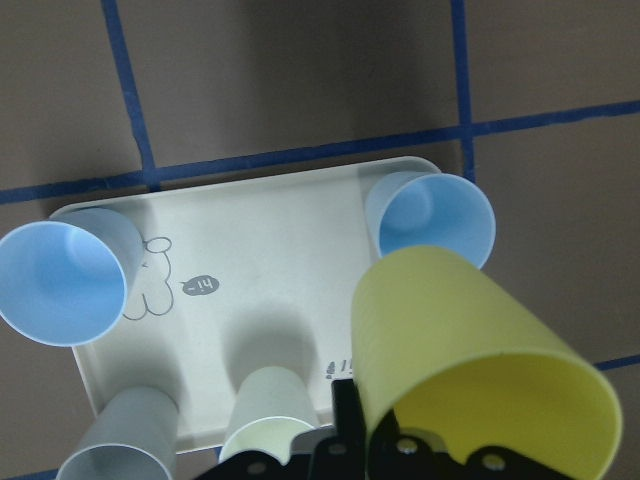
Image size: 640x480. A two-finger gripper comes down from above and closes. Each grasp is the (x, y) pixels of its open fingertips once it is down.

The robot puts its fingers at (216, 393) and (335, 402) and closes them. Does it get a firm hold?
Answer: Yes

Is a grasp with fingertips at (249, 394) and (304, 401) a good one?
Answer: No

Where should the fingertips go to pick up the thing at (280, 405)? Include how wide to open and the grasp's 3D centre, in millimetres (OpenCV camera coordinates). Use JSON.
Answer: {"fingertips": [[218, 389], [333, 410]], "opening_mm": 86, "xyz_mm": [-33, 115, 337]}

